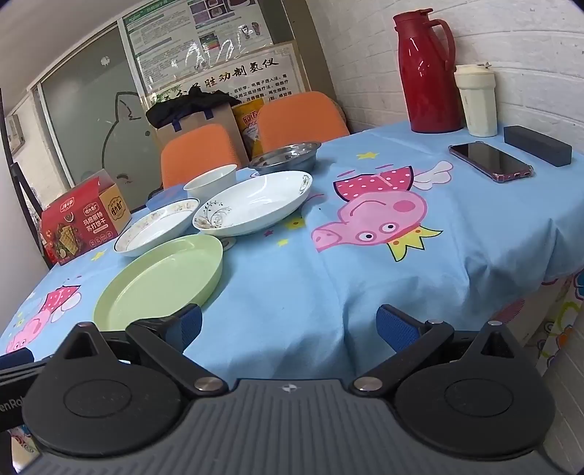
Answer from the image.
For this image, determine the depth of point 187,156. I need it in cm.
Approximately 104 cm.

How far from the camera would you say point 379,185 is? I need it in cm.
35 cm from the camera.

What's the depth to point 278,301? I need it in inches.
Somewhere near 9 in.

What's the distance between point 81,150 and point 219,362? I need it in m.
They're about 1.90 m apart.

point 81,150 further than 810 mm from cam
yes

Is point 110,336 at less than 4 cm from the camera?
no

